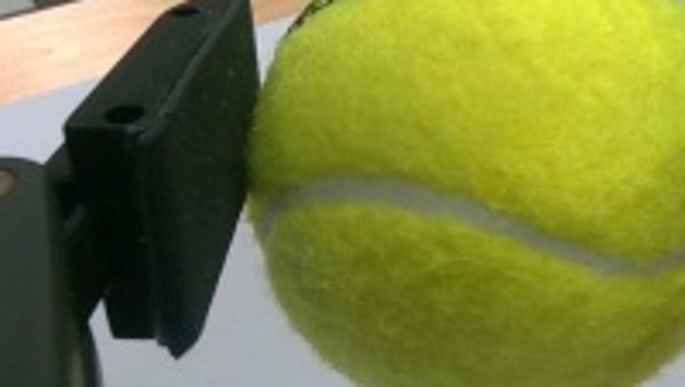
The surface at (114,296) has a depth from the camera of 8.8 centimetres.
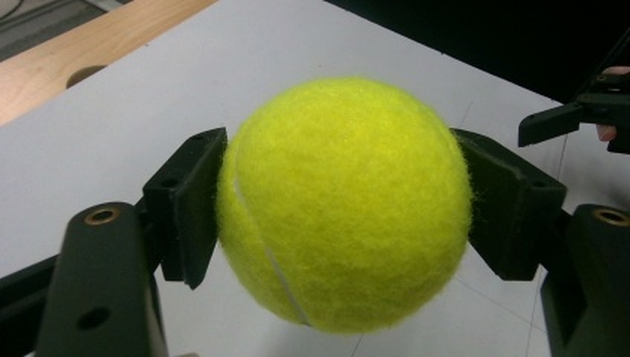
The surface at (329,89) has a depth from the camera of 8.5 centimetres.
